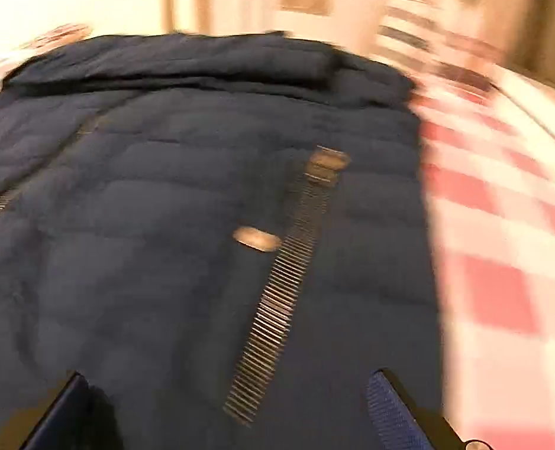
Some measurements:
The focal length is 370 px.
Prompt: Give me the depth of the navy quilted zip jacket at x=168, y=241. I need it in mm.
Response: 168 mm

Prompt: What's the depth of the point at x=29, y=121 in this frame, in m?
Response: 0.296 m

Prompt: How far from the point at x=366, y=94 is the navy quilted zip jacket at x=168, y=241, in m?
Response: 0.251 m

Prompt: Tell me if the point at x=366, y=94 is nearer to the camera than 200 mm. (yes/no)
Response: No

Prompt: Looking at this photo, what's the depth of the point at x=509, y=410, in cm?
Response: 12.9 cm

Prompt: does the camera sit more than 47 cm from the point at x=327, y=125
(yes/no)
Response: No

